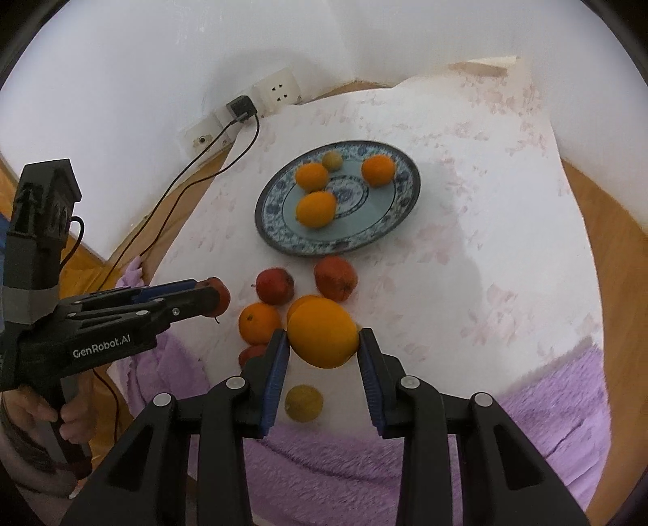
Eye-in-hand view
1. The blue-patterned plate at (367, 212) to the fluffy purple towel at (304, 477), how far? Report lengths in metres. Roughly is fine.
0.22 metres
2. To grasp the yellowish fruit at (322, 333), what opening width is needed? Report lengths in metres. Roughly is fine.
0.03 metres
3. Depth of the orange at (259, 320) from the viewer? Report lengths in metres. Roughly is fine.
0.18 metres
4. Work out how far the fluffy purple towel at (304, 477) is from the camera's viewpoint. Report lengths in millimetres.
115 millimetres
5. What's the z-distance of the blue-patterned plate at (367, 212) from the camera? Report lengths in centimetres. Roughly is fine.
23 centimetres
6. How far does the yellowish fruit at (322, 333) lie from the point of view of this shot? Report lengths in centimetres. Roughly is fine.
11 centimetres
